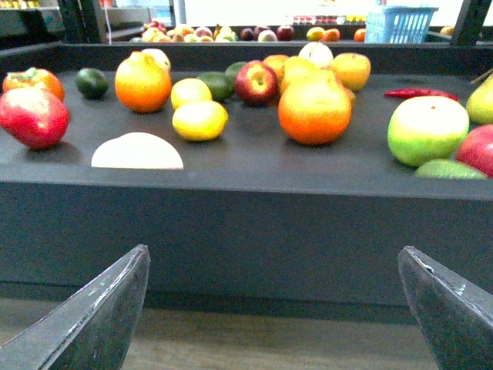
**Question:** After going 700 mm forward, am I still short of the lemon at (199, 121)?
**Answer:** no

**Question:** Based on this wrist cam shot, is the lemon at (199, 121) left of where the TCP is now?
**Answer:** yes

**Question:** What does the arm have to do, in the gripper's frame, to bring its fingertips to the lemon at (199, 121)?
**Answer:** left: 73 mm, down: 59 mm, forward: 328 mm

